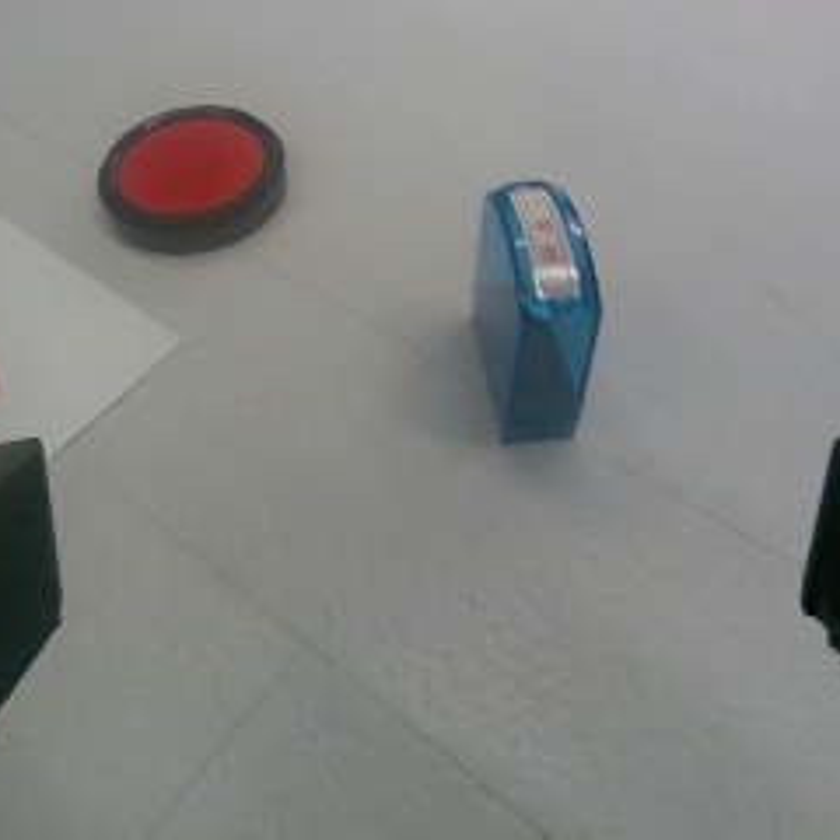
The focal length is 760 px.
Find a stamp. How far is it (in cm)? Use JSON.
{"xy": [537, 313], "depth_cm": 17.7}
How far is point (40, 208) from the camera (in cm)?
29.1
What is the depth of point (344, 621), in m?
0.195
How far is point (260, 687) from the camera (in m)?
0.187
